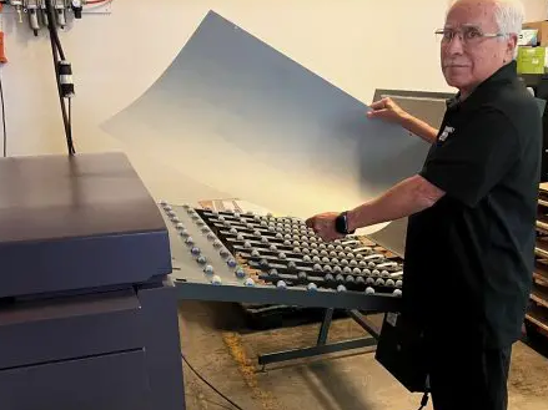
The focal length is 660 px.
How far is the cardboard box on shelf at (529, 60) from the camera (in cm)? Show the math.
Edges: (516, 59), (545, 59)
Actual size ~ 17.0 cm
Apparent size = 545 - 516 = 29 px
Depth = focal length * actual size / apparent size = 660 * 17.0 / 29 = 386.9 cm
